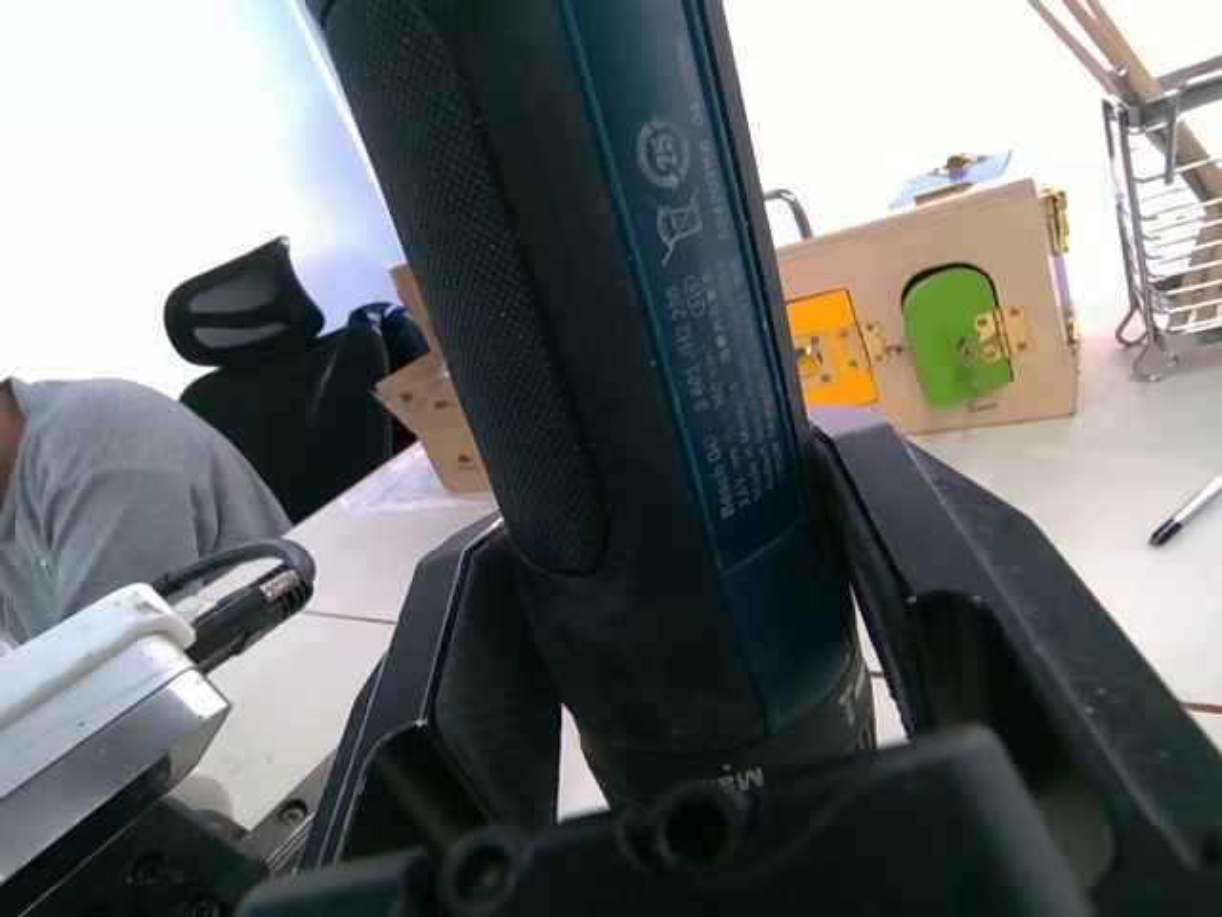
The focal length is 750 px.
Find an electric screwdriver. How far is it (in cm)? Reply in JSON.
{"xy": [558, 144], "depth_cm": 5.7}
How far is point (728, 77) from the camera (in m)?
0.065
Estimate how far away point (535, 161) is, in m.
0.057
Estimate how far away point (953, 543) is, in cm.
6.1
